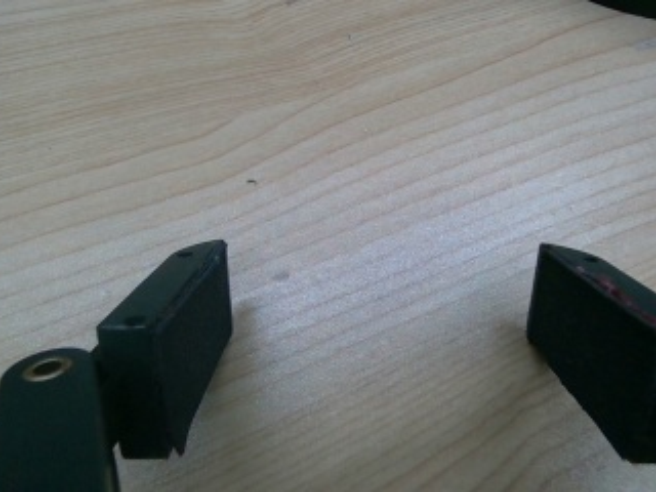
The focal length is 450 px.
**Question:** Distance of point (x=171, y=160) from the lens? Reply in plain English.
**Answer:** Point (x=171, y=160) sits about 5.3 inches away.

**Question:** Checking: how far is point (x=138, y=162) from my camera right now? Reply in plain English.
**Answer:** About 5.3 inches.

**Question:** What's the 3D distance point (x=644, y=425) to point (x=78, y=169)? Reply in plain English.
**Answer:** Roughly 5.8 inches in a straight line.

